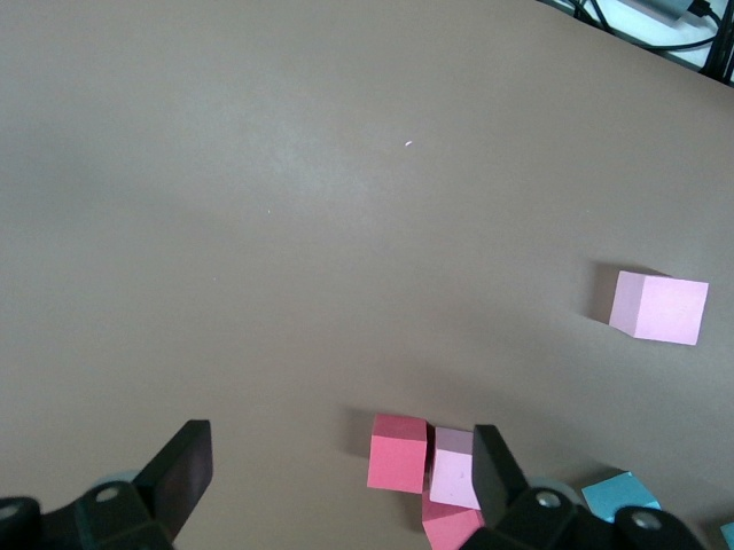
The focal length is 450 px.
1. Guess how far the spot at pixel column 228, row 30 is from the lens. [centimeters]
52 cm.
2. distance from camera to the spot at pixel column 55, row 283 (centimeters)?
57 cm.
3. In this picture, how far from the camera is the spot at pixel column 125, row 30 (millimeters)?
528 mm.
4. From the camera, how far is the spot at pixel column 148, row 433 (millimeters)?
572 mm.
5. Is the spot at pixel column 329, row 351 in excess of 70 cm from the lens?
Nope.
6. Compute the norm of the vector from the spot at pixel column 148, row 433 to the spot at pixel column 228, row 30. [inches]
20 in.
